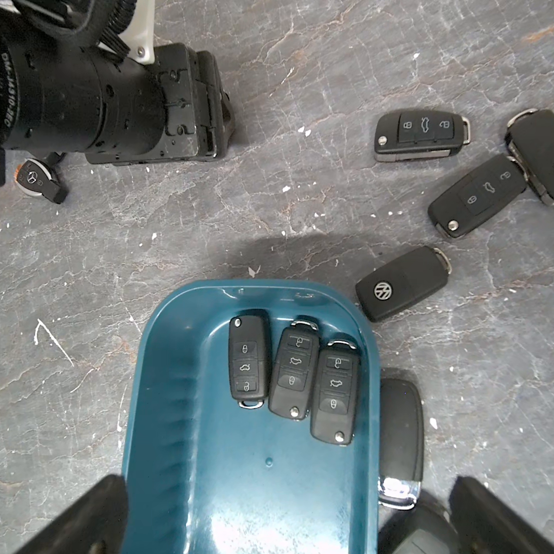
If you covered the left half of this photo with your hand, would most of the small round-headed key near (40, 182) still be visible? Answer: No.
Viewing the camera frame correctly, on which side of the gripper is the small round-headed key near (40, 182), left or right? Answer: Left.
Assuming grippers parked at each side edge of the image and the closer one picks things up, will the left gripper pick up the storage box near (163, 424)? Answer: Yes.
